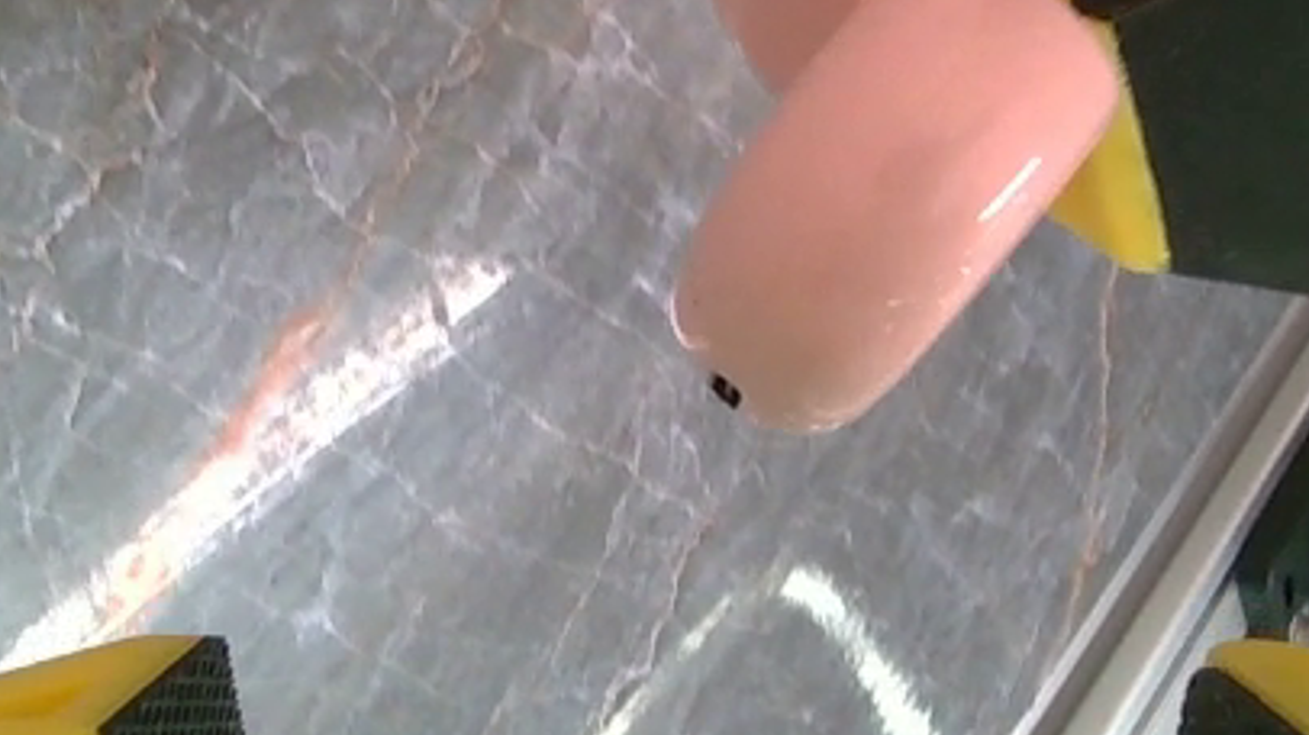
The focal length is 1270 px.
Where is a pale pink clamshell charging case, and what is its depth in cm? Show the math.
Pixel: (946, 111)
Edges: (783, 102), (984, 279)
Size in pixels = √((984 − 783)² + (279 − 102)²) = 268 px
True size ≈ 1.9 cm
Depth = focal length × true size / size in pixels = 1270 × 1.9 / 268 = 9.0 cm
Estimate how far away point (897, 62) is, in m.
0.088
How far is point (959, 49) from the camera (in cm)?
8.8
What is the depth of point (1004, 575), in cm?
28.1
